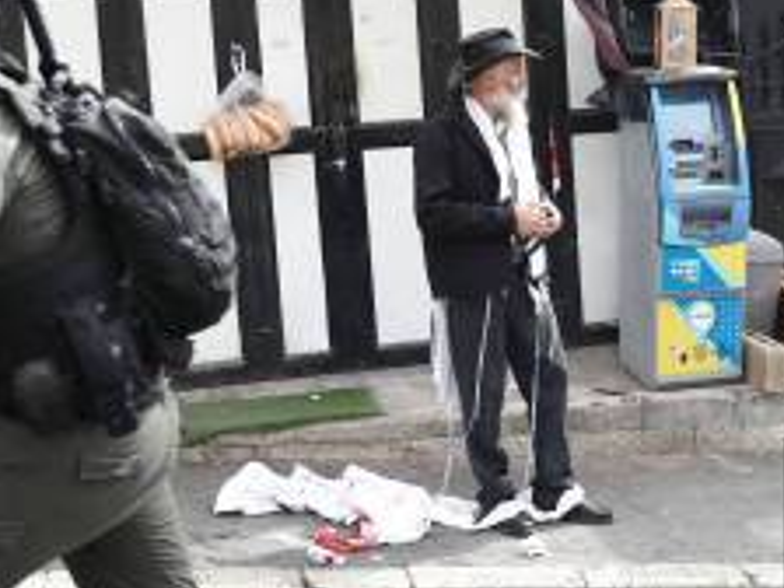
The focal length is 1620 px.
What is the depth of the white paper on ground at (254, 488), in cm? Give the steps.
Opposite edges: (212, 506), (283, 506)
Actual span ~ 28.5 cm
Apparent span = 283 - 212 = 71 px
Depth = focal length * actual span / apparent span = 1620 * 28.5 / 71 = 650.3 cm
